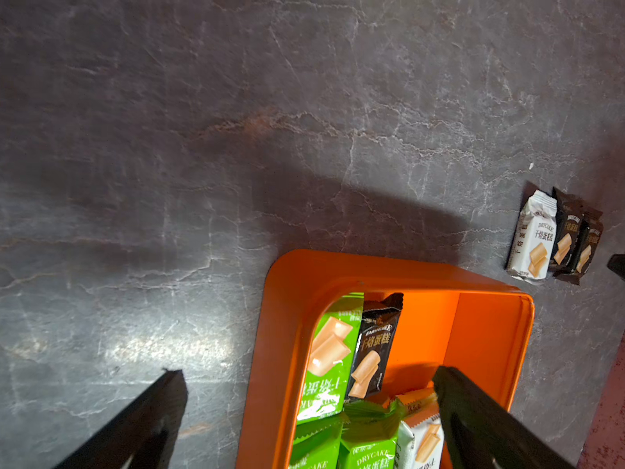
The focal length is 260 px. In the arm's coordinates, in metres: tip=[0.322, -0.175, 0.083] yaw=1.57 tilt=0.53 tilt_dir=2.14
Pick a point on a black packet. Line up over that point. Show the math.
Black packet: pixel (570, 212)
Spot straight below the gripper: (286, 344)
Gap right in the picture ≈ 0.339 m
Gap up in the picture ≈ 0.032 m
Picture right, in the arm's axes = (cos(yaw), sin(yaw)) = (cos(1.57), sin(1.57)) = (0.001, 1.000)
Picture up, in the arm's axes = (-sin(yaw), cos(yaw)) = (-1.000, 0.001)
Move = gap right × picture right + gap up × picture up = 0.339 × (0.001, 1.000) + 0.032 × (-1.000, 0.001) = (-0.032, 0.339) m
Goal = tip + move = (0.322, -0.175) + (-0.032, 0.339) = (0.290, 0.164) m
Distance to move = √((-0.032)² + 0.339²) = 0.341 m
Lined up already (within 0.02 m)? 0.341 ≥ 0.02, so no
